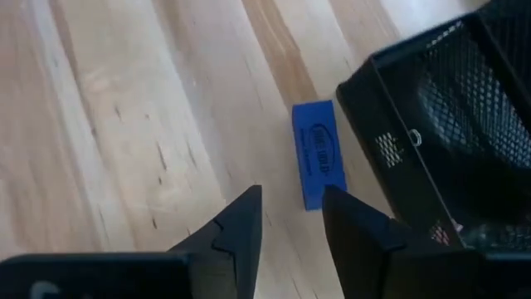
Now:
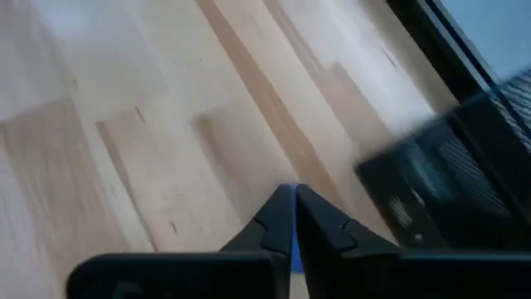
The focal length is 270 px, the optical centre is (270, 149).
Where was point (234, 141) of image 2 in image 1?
[205, 32]
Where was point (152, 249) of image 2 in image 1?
[95, 136]
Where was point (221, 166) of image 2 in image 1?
[186, 58]
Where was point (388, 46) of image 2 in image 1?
out of view
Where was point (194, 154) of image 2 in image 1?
[156, 40]
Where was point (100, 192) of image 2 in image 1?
[47, 67]
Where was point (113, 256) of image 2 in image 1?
on the gripper
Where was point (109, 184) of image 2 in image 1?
[57, 60]
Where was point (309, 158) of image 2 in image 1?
[293, 64]
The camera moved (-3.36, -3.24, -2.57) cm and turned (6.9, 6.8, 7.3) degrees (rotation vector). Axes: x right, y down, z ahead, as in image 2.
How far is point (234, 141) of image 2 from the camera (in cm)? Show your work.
Same point in image 1: (205, 32)
Lens distortion: small
With the camera's turn undone = (205, 32) rotated by (-6.9, -6.8, -7.3) degrees = (161, 76)
Shift in x = 161 - 234 = -73 px
Pixels from centre = 161 - 270 = -109 px
Depth = (focal length · move right - pixels from centre · move ahead) / shift = (270 · (-3.36) - (-109) · (-2.57)) / (-73) = (-907.2 - 280.13) / (-73) = -1187.33 / (-73) = 16.3 cm
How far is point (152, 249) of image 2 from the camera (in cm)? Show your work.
Same point in image 1: (95, 136)
Lens distortion: small
With the camera's turn undone = (95, 136) rotated by (-6.9, -6.8, -7.3) degrees = (46, 196)
Shift in x = 46 - 152 = -106 px
Pixels from centre = 46 - 270 = -224 px
Depth = (focal length · move right - pixels from centre · move ahead) / shift = (270 · (-3.36) - (-224) · (-2.57)) / (-106) = (-907.2 - 575.68) / (-106) = -1482.88 / (-106) = 14.0 cm
